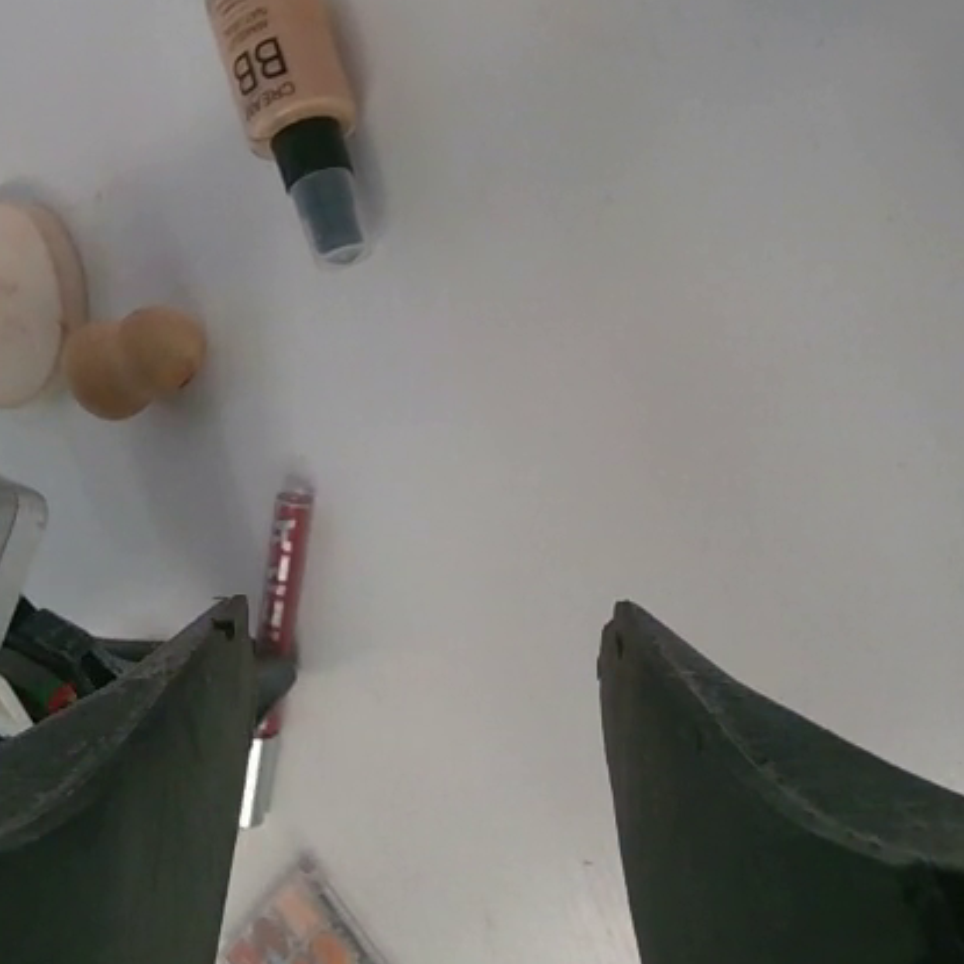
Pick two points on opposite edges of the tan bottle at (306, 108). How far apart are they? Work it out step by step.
Real span ≈ 3.5 cm
Opposite edges: (245, 128), (351, 94)
Span in the image = √((351 − 245)² + (128 − 94)²) = 111 px
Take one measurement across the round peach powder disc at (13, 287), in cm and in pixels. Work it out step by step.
Real span ≈ 8.6 cm
Opposite edges: (13, 200), (13, 405)
Span in the image = 405 − 200 = 205 px
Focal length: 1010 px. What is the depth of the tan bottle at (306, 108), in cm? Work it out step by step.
Depth = focal length × real span / span in the image = 1010 × 3.5 / 111 = 31.8 cm
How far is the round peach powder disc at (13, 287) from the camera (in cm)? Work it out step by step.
Depth = focal length × real span / span in the image = 1010 × 8.6 / 205 = 42.4 cm
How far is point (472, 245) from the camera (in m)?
0.312
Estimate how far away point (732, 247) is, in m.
0.268
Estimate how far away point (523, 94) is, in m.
0.296
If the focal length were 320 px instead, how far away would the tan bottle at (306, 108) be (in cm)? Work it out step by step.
Depth = focal length × real span / span in the image = 320 × 3.5 / 111 = 10.1 cm
